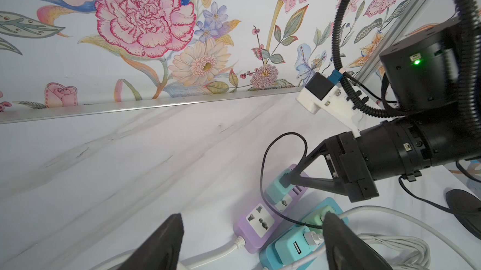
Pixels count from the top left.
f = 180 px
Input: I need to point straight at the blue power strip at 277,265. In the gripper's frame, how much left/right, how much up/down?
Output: Go 0.03 m right and 0.18 m down.
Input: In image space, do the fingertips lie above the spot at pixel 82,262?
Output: Yes.
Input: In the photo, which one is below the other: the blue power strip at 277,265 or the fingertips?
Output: The blue power strip at 277,265 appears below the fingertips in the photo.
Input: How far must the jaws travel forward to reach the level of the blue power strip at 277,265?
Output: 0.07 m ahead.
